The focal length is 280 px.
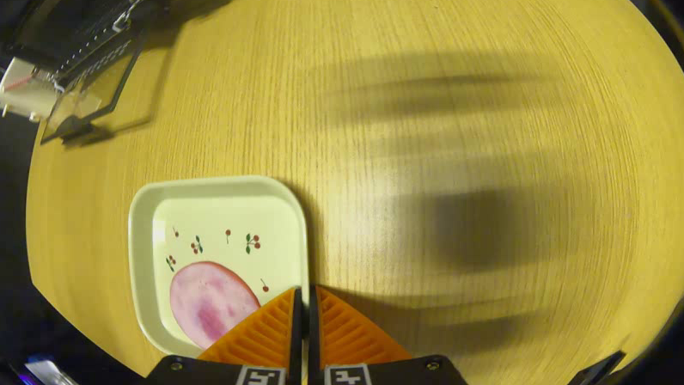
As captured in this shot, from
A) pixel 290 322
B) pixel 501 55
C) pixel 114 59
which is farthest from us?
pixel 114 59

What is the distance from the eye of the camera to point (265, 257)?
0.150 metres

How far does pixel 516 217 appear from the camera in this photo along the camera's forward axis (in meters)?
0.122

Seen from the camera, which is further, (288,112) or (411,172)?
(288,112)

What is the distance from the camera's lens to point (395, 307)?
133 millimetres

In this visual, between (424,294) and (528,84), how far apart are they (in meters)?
0.148

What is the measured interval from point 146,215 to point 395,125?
187 millimetres

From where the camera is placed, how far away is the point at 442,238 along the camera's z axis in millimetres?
131

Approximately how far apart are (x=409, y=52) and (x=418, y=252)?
13.1 cm

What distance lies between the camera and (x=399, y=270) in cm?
13.5

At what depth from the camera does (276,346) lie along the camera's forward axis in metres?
0.088

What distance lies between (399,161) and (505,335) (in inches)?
5.15

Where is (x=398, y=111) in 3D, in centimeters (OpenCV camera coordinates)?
(3.2, -5.0, 14.4)

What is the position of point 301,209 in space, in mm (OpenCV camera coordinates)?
(-21, 10, 138)

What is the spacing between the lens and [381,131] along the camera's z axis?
145 mm

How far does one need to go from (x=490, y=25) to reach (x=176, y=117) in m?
0.252

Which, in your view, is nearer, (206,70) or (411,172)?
(411,172)

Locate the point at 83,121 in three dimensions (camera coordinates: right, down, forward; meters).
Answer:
(-0.229, -0.071, 0.155)

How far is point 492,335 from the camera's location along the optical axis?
0.117 m

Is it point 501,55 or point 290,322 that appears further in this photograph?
point 501,55

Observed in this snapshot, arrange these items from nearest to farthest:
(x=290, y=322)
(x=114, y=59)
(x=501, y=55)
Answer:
(x=290, y=322) < (x=501, y=55) < (x=114, y=59)

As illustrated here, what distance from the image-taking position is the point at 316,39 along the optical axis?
0.162 meters

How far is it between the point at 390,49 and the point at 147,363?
38.0cm
